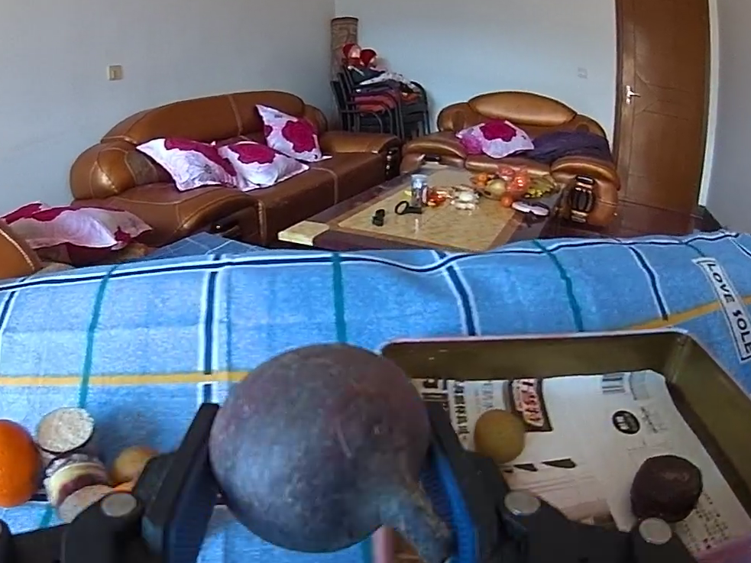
The dull purple-brown round fruit @ (318, 443) measures 44 millimeters across.
